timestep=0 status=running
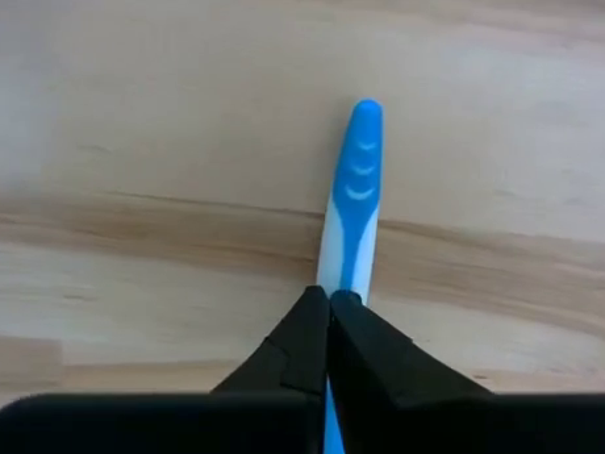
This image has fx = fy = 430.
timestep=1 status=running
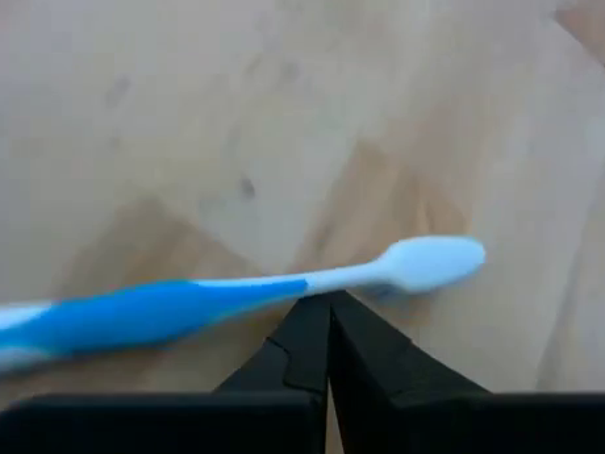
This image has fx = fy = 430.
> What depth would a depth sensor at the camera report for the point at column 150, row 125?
Depth: 10.3 cm.
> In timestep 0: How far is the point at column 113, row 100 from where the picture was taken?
The depth is 9.2 cm.
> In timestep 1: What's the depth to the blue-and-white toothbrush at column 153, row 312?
Approximately 9.1 cm.
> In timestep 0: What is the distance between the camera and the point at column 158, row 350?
Depth: 11.7 cm.
